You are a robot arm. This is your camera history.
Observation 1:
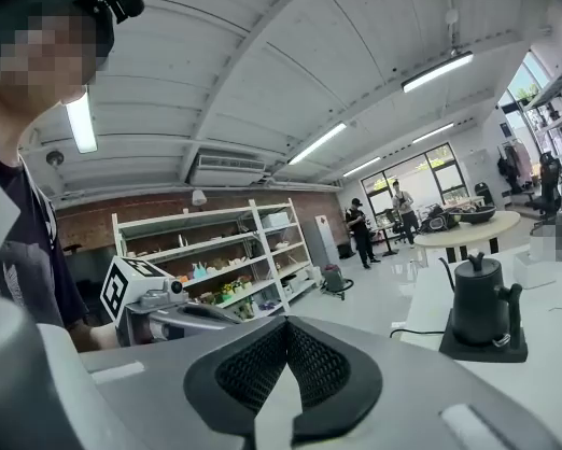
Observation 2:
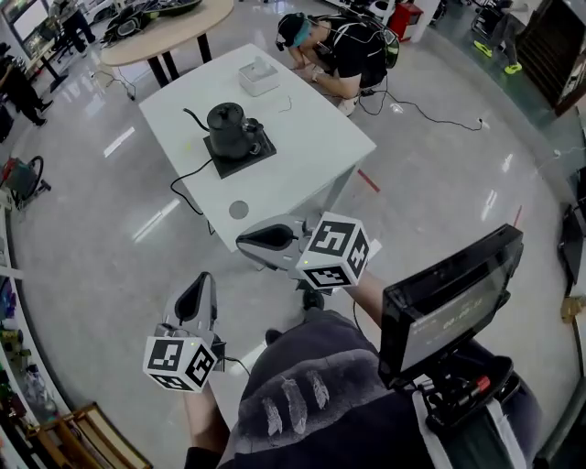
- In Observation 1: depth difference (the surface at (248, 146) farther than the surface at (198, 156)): 0.3m
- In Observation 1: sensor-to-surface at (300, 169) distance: 4.1m
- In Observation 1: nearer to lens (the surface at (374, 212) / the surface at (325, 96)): the surface at (325, 96)
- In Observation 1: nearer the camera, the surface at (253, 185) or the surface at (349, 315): the surface at (349, 315)
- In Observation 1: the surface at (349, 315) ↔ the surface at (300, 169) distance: 3.5m
